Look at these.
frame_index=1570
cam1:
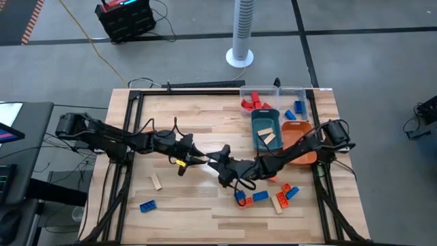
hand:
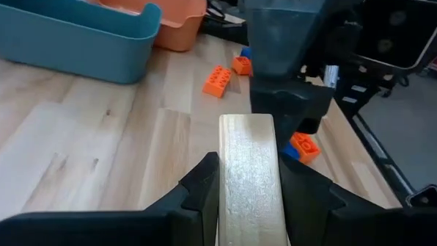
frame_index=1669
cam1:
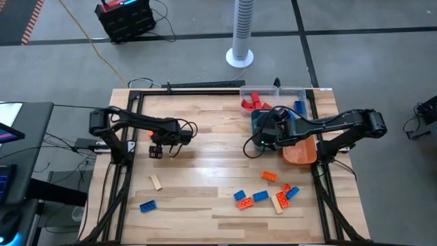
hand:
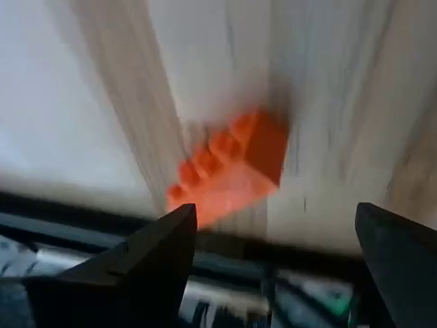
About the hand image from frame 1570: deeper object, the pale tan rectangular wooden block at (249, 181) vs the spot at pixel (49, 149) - The spot at pixel (49, 149)
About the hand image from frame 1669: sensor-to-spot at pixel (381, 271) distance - 85 millimetres
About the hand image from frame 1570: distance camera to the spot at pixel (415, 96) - 3559 millimetres
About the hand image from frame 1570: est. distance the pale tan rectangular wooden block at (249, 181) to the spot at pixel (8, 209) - 212 millimetres
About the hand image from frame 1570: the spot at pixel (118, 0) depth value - 495 millimetres
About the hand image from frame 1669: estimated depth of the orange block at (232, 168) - 124 millimetres
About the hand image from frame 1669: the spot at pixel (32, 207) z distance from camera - 278 millimetres
